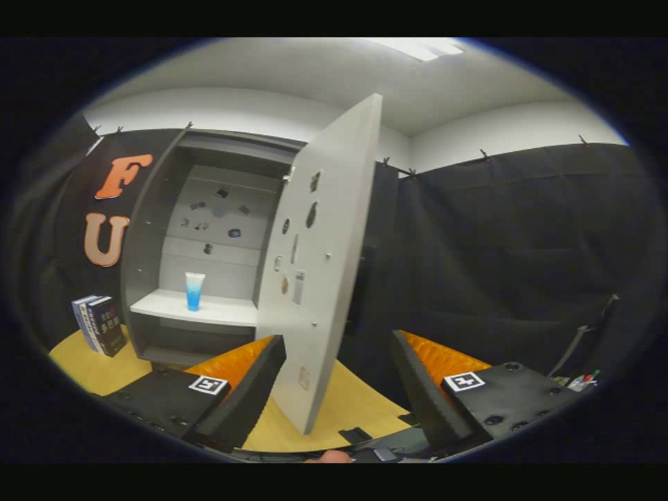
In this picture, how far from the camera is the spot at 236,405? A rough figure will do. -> 6cm.
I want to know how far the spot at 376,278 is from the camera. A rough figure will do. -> 122cm.
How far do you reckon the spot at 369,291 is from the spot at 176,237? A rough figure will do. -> 97cm.
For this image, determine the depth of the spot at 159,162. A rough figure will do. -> 43cm.
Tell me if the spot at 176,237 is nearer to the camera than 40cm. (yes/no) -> No.
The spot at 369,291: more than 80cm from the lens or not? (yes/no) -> Yes.
